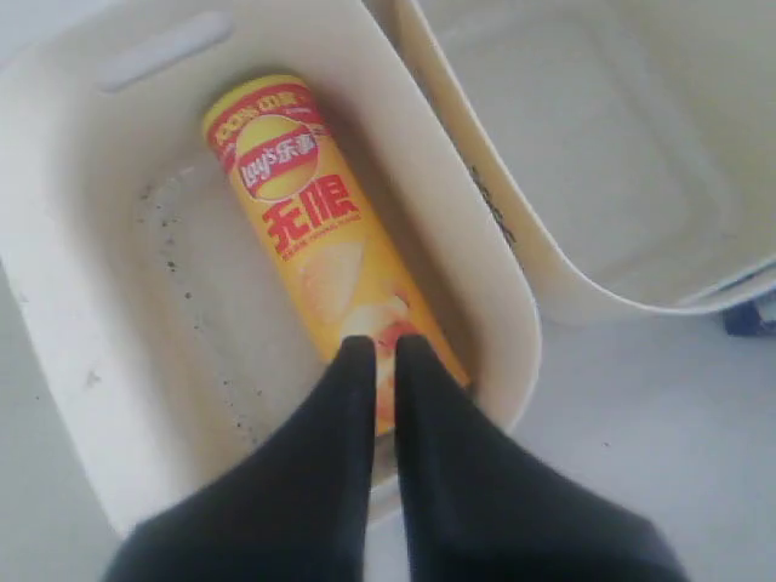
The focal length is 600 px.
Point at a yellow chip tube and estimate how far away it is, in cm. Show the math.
Position in the image: (309, 218)
Edges: (281, 277), (381, 223)
Span in pixels = √((381 − 281)² + (277 − 223)²) = 114 px
Physical span ≈ 6.2 cm
Depth = focal length × physical span ÷ span in pixels = 600 × 6.2 ÷ 114 = 32.6 cm
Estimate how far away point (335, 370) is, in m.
0.108
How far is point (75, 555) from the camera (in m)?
0.371
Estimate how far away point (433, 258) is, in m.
0.336
